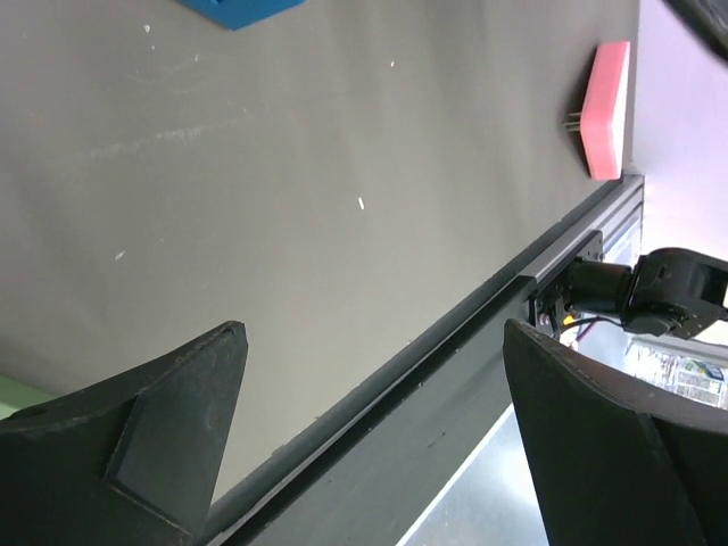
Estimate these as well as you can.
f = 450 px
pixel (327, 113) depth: 249 mm
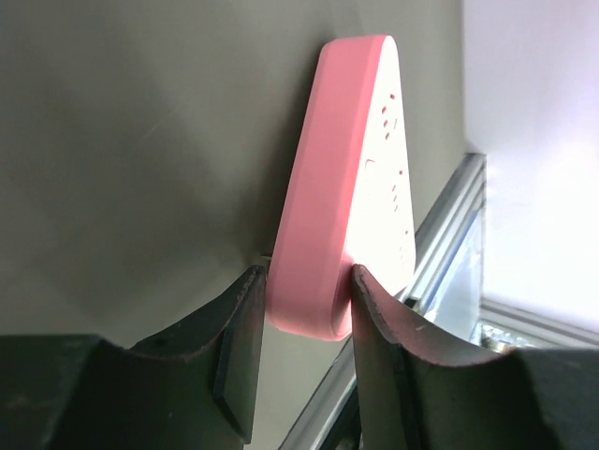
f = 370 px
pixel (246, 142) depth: 148 mm
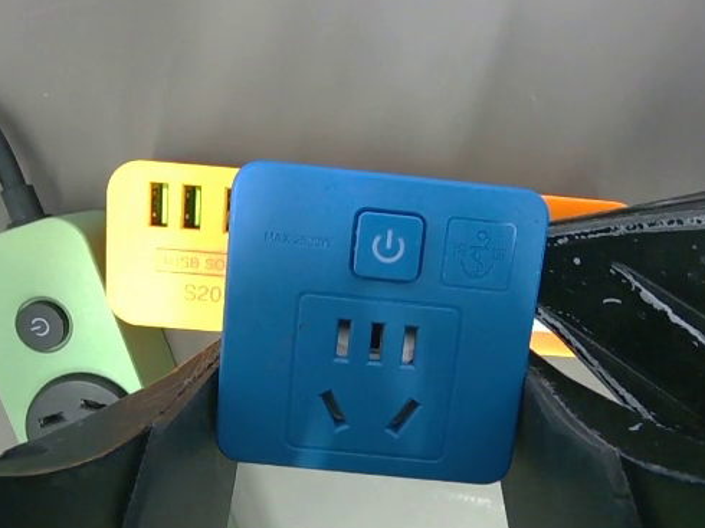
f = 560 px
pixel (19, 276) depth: 173 mm
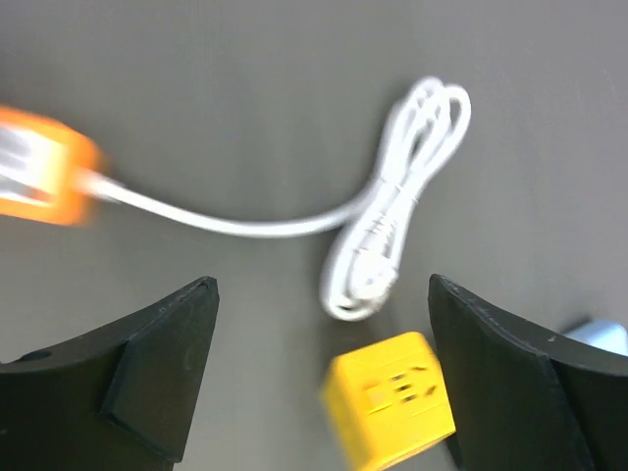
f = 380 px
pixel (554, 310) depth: 336 mm
